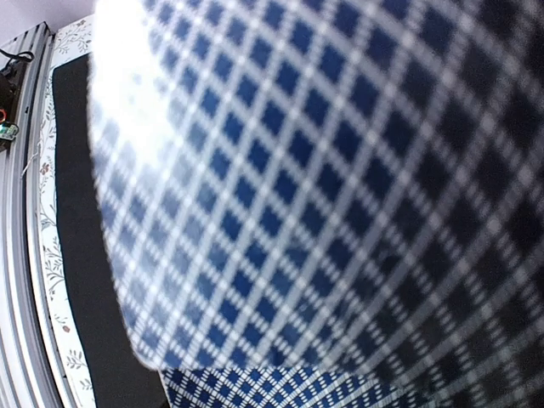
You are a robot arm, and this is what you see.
depth from camera for point (41, 264)
(in inches) Round it. Format: JSON
Answer: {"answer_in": 9}
depth from camera for point (121, 337)
(in inches) Round it. Format: JSON
Answer: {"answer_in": 8}
depth from camera for point (58, 149)
(in inches) Round it. Format: JSON
Answer: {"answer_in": 11}
